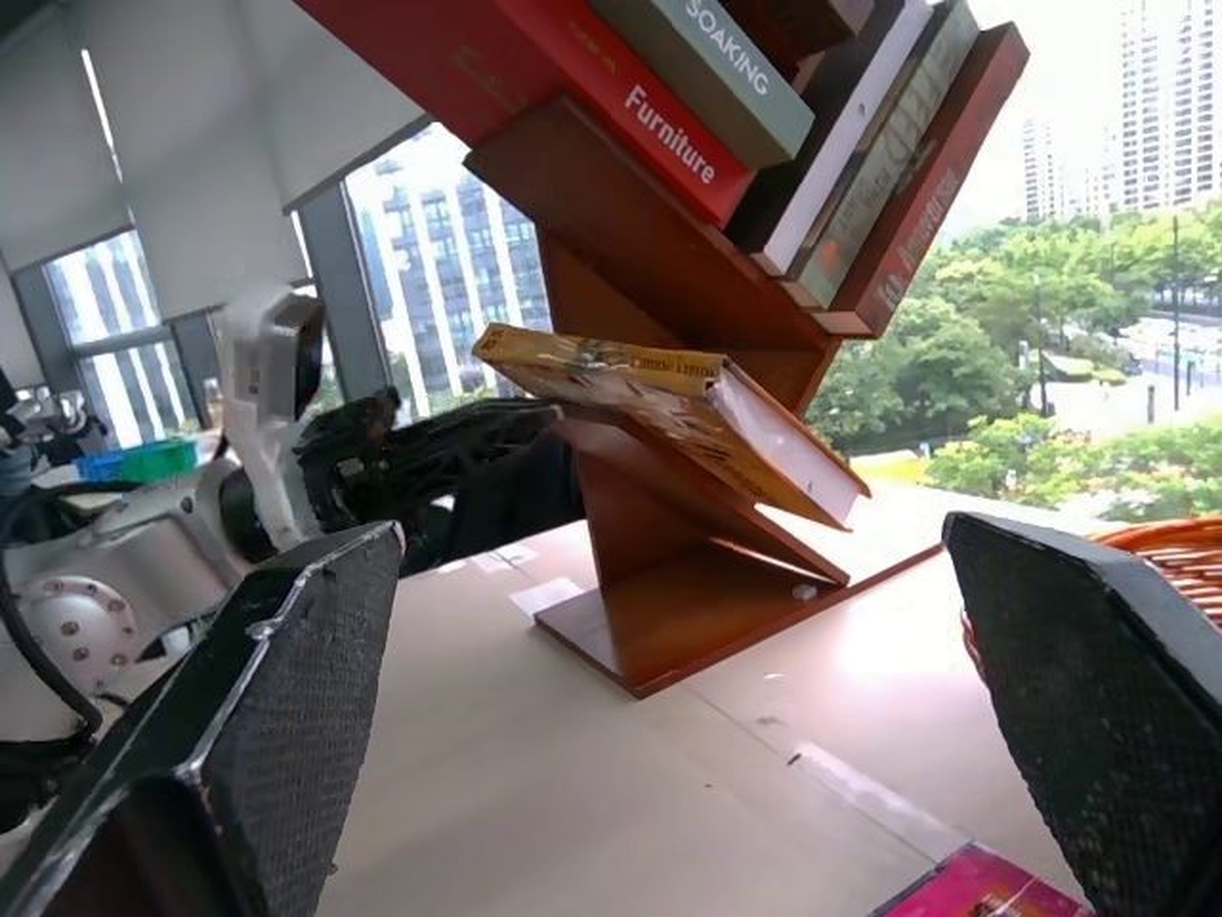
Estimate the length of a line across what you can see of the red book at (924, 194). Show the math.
Actual size ~ 20.4 cm
Opposite edges: (837, 334), (1022, 38)
Size in pixels = sqrt((1022 - 837)**2 + (334 - 38)**2) = 349 px
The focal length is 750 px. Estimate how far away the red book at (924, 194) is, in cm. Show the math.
Distance from the camera = focal length * actual size / size in pixels = 750 * 20.4 / 349 = 43.8 cm
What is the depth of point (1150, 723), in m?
0.06
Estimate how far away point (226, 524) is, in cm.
31.2
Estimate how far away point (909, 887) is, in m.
0.30
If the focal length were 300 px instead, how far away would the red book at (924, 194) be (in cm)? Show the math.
Distance from the camera = focal length * actual size / size in pixels = 300 * 20.4 / 349 = 17.5 cm
